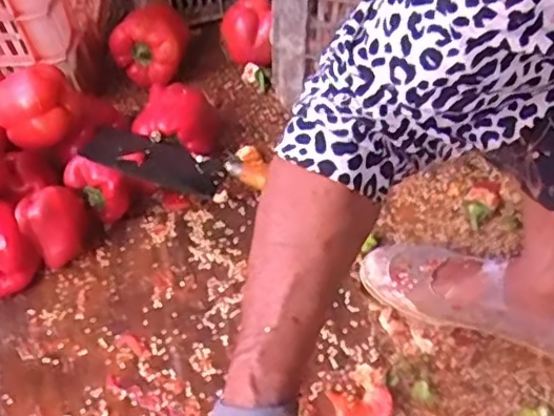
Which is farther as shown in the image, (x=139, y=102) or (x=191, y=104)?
(x=139, y=102)

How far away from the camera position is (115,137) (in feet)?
2.491

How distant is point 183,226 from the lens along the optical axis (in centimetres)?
74.8

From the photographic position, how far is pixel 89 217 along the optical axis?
73.2 centimetres

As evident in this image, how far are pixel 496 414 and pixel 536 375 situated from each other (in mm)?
65

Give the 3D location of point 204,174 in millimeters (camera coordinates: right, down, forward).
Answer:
(-81, -37, 733)

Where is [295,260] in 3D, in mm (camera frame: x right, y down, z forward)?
(11, 30, 374)

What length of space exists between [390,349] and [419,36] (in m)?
0.387

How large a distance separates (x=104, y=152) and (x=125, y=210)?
0.072 metres

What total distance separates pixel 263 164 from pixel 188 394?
0.954 ft

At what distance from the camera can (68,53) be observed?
85.6cm

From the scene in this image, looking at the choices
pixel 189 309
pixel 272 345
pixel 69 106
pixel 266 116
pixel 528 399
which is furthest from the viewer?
pixel 266 116

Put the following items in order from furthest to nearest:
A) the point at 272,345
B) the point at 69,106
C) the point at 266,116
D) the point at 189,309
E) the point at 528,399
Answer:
the point at 266,116 → the point at 69,106 → the point at 189,309 → the point at 528,399 → the point at 272,345

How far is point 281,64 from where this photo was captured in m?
0.840

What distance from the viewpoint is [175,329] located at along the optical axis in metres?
0.651

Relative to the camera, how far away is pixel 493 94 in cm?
35.9

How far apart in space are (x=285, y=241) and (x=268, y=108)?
564mm

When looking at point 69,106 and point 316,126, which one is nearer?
point 316,126

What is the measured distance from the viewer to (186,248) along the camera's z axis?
28.70 inches

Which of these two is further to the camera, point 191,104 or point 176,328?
point 191,104

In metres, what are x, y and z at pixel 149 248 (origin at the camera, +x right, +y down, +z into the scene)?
(-0.142, 0.045, 0.731)

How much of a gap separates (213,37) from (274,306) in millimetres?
785

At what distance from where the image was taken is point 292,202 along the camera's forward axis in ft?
1.251
